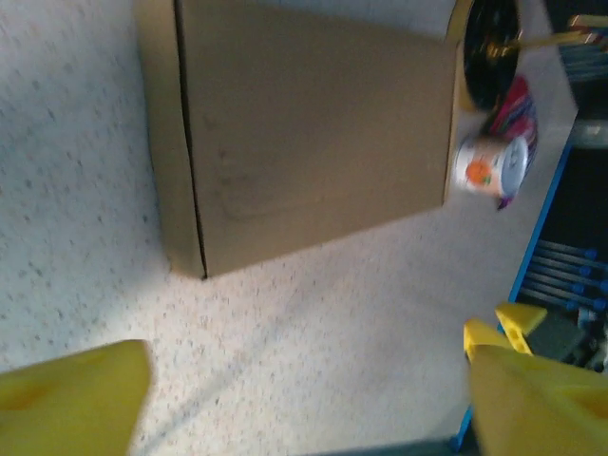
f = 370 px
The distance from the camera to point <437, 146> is 0.358 meters.
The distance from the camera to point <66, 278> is 0.226 meters.
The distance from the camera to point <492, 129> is 0.515 meters.
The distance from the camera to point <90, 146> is 0.219 meters.
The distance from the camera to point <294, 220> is 0.260 meters.
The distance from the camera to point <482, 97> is 0.458 meters.
